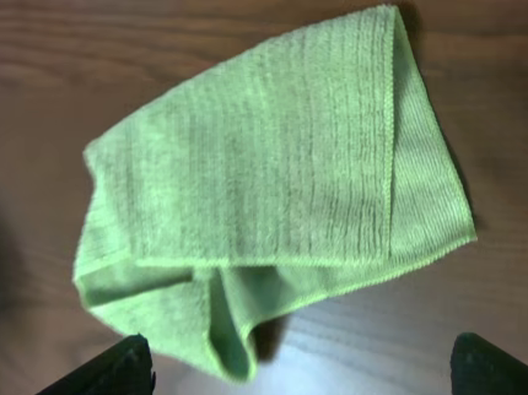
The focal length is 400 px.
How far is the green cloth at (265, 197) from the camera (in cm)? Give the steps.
True size ≈ 15.9 cm
Edges: (193, 79), (326, 297)
Size in the image = √((326 − 193)² + (297 − 79)²) = 255 px
Distance from the camera = focal length × true size / size in the image = 400 × 15.9 / 255 = 24.9 cm
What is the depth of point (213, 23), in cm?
26.9
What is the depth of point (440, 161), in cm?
21.7
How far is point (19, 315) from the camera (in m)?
0.34
